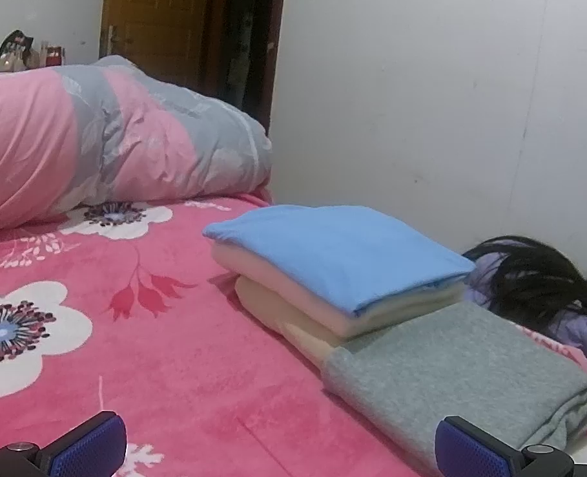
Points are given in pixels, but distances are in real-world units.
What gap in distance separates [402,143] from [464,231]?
361 millimetres

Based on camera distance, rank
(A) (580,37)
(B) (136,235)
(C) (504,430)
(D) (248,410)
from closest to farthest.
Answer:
(C) (504,430), (D) (248,410), (B) (136,235), (A) (580,37)

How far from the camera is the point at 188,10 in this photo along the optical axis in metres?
2.33

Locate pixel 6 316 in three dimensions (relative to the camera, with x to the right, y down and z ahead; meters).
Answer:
(-0.364, 0.088, 0.535)

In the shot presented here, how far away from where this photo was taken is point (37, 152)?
0.71 metres

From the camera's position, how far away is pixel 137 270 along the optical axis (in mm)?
697

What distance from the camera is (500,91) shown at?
4.111 ft

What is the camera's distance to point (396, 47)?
1524 millimetres

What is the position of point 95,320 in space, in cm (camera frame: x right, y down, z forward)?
(-24.5, 9.6, 56.1)

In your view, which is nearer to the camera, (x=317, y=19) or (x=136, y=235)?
(x=136, y=235)

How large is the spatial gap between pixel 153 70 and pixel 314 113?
91.7 cm

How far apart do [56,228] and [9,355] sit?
382mm

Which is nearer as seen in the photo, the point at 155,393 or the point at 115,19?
the point at 155,393

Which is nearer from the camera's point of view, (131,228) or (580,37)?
(131,228)

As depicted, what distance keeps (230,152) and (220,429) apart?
0.74 meters

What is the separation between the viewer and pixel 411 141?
5.044 ft

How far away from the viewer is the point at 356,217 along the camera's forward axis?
0.67m

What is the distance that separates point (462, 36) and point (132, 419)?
53.82 inches

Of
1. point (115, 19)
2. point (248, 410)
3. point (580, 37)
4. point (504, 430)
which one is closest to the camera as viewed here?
point (504, 430)

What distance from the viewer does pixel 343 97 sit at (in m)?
1.76

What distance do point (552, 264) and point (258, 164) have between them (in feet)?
2.17

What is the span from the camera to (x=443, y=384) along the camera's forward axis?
1.412 ft

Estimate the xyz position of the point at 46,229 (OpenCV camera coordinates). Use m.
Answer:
(-0.441, -0.027, 0.794)
